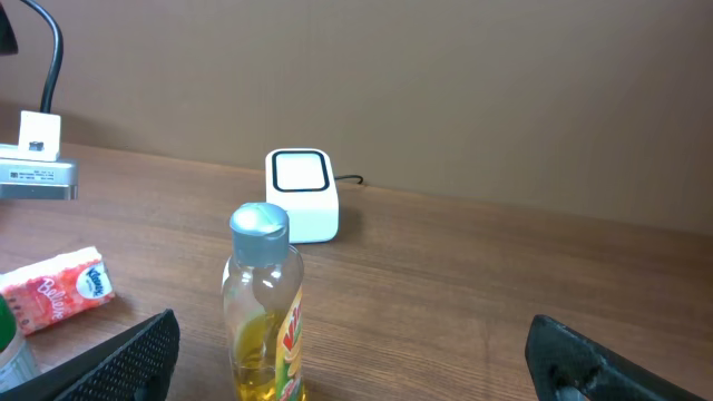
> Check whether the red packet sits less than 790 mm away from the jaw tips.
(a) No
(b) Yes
b
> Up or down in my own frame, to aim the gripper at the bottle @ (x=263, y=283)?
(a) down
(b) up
a
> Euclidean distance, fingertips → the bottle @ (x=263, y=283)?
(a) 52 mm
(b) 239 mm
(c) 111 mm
c
